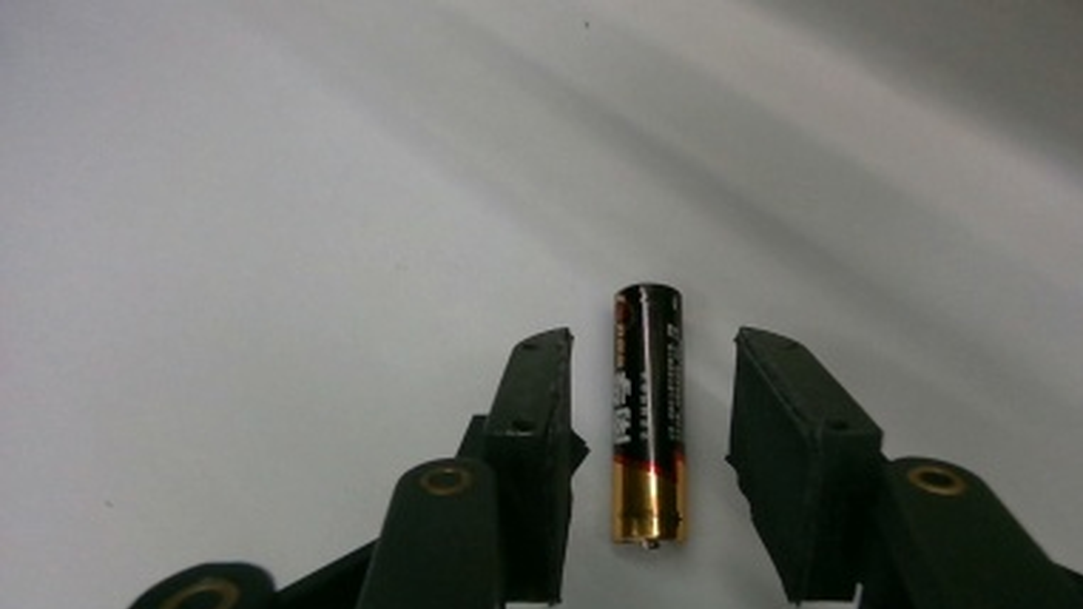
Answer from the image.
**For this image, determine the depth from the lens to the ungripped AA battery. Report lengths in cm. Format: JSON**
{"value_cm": 11.7}

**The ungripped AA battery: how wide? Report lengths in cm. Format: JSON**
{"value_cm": 1.3}

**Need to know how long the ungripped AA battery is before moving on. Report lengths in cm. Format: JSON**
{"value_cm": 5.1}

